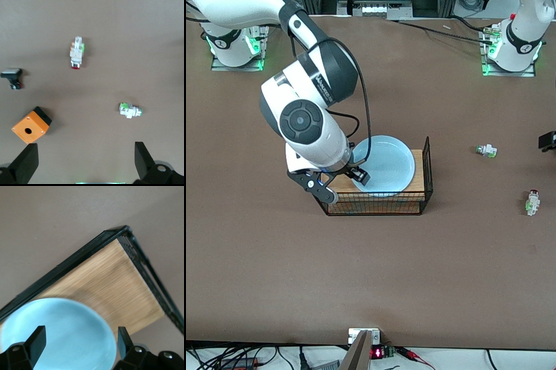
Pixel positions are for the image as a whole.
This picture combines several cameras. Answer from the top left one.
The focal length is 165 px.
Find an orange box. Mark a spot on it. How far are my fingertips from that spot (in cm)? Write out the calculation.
Where the fingertips would meet: pixel (87, 146), depth ≈ 16.4 cm
Orange box: pixel (31, 125), depth ≈ 47.1 cm
Ahead = object depth − fingertip depth = 47.1 − 16.4 = 30.7 cm
Right of the fingertips ≈ -18.1 cm
Down from the fingertips ≈ 5.6 cm
Distance = √(ahead² + right² + down²) = √(30.7² + (-18.1)² + 5.6²) = 36.1 cm
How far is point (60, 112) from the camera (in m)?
0.52
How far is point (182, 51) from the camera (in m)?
0.43
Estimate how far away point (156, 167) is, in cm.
10.6
